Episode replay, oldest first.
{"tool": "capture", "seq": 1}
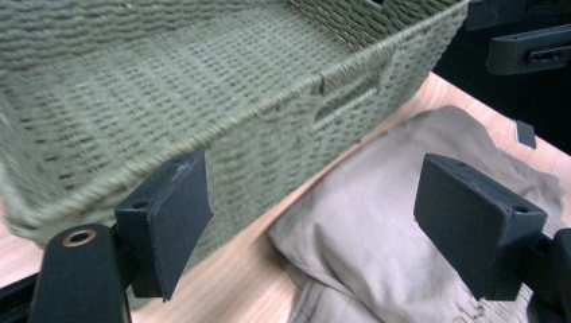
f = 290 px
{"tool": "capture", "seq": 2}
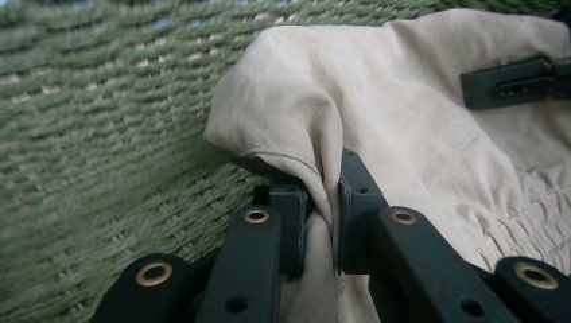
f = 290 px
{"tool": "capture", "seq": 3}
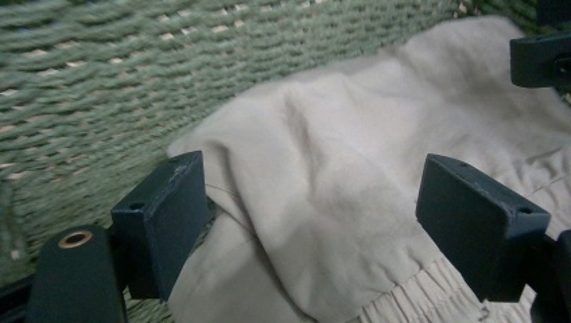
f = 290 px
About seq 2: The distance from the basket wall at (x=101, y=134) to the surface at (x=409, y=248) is 161 millimeters.
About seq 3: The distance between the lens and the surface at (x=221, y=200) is 129 millimeters.
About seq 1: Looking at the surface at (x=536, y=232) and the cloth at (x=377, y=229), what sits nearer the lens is the surface at (x=536, y=232).
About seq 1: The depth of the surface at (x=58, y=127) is 252 millimeters.
